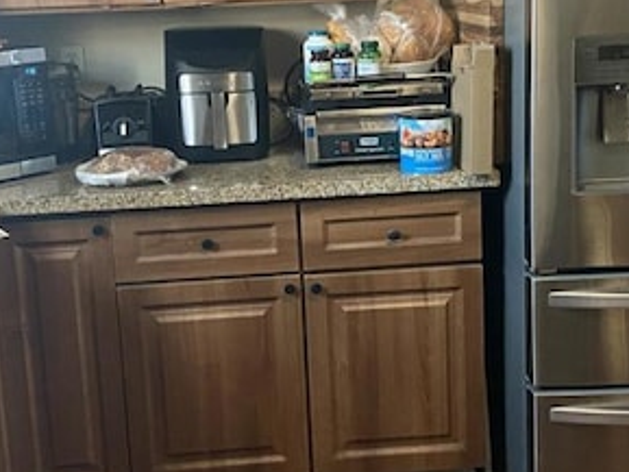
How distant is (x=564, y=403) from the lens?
244 cm

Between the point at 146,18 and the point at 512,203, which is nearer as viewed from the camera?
the point at 512,203

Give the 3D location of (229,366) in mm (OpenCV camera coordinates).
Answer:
(-209, 321, 2569)

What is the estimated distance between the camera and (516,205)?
2442 millimetres

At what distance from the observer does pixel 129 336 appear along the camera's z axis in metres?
2.53

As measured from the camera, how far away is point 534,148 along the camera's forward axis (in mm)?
2299

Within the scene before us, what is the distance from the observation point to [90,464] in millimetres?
2612

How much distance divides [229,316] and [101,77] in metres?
0.89

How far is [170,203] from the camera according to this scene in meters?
2.44

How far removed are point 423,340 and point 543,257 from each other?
40 centimetres

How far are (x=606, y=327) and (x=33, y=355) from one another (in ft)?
4.45

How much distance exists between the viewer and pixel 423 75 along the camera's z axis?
261cm

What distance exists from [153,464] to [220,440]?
0.18m

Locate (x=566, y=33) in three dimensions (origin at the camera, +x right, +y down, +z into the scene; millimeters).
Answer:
(548, -440, 2219)

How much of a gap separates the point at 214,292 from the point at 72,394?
1.42ft

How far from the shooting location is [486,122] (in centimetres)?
244

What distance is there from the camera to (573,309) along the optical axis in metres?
2.38

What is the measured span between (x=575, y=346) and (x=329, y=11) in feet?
3.89

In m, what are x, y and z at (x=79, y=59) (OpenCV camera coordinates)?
(-0.67, -0.51, 2.95)

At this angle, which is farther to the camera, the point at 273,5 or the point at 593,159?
the point at 273,5
